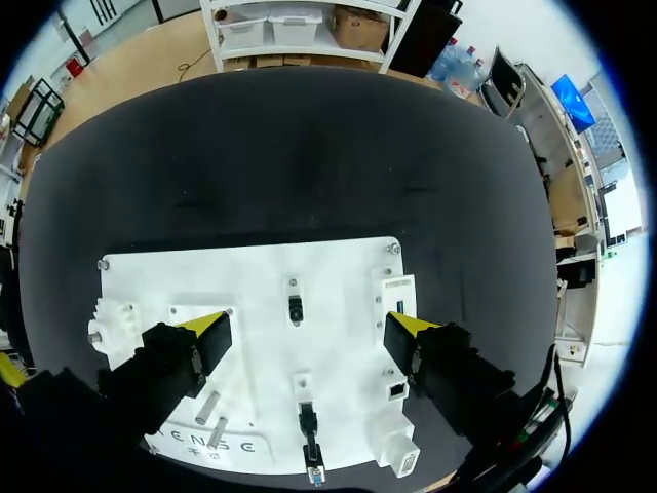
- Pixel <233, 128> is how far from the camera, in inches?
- It's about 7.1 in away.
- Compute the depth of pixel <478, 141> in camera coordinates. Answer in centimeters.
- The depth is 22.7 cm.
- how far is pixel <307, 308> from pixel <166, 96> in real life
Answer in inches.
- It's about 11.6 in.
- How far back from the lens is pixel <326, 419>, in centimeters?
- The depth is 14.2 cm.
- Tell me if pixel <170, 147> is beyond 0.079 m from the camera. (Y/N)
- Y
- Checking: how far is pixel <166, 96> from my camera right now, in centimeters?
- It's roughly 17.7 cm from the lens.
